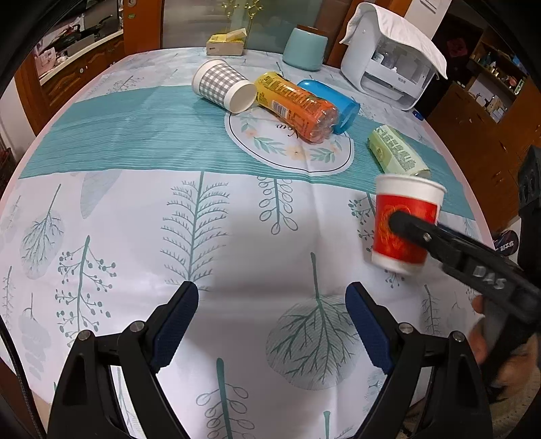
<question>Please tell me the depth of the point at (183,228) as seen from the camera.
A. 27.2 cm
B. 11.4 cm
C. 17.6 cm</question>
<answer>C.</answer>
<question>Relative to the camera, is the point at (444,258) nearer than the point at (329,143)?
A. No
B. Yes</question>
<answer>B.</answer>
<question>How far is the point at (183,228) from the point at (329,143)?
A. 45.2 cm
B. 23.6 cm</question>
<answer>B.</answer>
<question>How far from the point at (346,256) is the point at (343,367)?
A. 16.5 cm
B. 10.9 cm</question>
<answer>B.</answer>
